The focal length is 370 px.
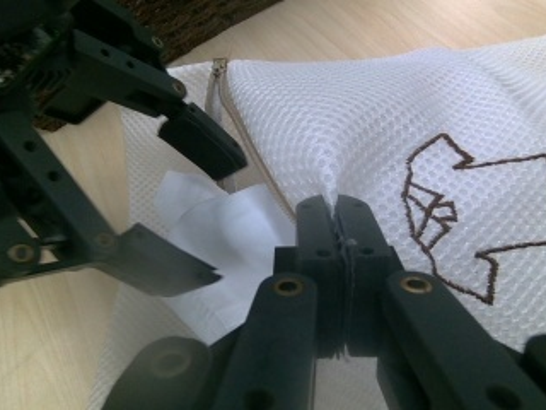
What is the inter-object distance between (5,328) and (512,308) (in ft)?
0.99

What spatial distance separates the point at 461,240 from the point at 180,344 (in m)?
0.15

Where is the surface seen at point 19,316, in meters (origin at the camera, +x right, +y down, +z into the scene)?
(-0.168, 0.075, 0.255)

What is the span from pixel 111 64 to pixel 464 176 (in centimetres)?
16.4

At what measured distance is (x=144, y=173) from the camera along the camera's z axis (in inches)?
8.46

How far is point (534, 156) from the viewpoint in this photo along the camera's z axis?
0.624 ft

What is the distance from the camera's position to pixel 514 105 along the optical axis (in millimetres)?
205

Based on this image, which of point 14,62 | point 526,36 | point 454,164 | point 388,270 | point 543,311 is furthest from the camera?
point 526,36

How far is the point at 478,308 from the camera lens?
158mm

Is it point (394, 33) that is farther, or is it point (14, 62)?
point (394, 33)

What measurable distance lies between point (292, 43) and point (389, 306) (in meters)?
0.28

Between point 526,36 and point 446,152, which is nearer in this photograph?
point 446,152

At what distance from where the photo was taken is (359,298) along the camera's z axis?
0.08m

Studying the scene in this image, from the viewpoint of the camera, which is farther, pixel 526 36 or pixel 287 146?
pixel 526 36

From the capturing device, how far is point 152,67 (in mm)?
162

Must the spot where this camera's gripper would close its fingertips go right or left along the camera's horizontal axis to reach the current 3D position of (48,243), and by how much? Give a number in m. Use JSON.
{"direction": "left", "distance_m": 0.080}

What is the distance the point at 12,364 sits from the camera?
24.3 cm

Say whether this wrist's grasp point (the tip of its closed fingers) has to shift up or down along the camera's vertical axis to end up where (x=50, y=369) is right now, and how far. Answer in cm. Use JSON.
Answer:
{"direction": "down", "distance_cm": 9.3}

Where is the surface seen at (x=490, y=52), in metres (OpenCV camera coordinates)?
(0.143, -0.101, 0.234)

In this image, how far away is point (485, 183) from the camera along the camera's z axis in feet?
0.58

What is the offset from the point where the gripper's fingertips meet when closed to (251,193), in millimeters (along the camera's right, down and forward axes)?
(-25, -13, 52)

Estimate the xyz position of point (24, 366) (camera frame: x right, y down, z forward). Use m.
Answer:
(-0.155, 0.101, 0.240)

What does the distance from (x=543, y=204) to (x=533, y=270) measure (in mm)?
38

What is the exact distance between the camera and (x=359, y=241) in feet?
0.29

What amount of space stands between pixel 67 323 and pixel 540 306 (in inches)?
10.57

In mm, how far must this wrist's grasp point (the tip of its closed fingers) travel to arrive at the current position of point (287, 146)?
61

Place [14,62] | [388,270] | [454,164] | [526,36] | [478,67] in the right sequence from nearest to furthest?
[388,270]
[14,62]
[454,164]
[478,67]
[526,36]
